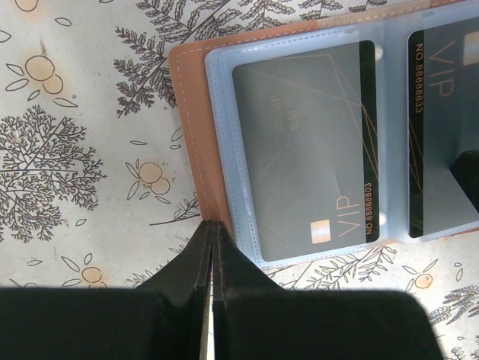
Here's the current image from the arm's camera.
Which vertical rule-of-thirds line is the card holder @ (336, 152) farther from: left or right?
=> left
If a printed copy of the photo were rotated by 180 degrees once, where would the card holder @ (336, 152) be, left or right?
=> left
